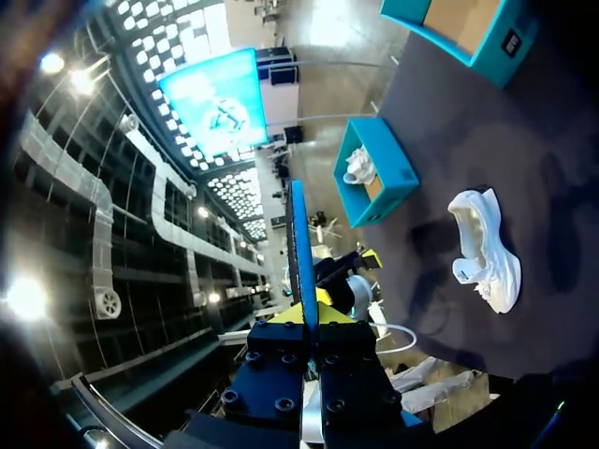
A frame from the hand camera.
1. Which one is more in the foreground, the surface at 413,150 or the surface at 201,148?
In the depth comparison of the surface at 413,150 and the surface at 201,148, the closer one is the surface at 413,150.
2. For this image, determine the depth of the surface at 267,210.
The image puts the surface at 267,210 at a depth of 7.28 m.
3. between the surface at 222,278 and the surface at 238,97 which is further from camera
Comparing the surface at 238,97 and the surface at 222,278, the more distant object is the surface at 222,278.
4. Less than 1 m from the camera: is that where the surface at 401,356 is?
No
